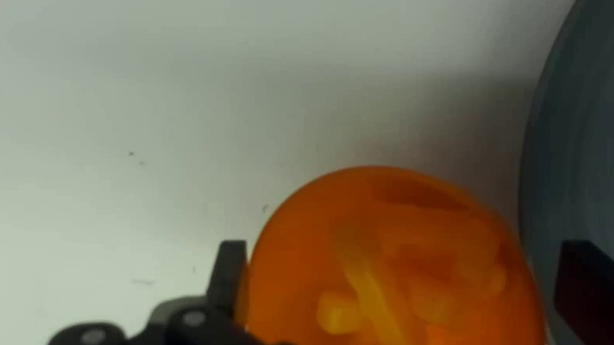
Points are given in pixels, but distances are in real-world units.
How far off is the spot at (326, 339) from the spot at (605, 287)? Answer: 2.8 inches
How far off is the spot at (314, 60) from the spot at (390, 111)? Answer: 1.4 inches
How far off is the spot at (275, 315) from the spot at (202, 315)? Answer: 2.1 inches
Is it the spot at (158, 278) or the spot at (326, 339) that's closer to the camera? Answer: The spot at (326, 339)
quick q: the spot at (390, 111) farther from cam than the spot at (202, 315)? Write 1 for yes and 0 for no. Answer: 1
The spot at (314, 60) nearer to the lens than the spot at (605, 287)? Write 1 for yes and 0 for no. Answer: 0
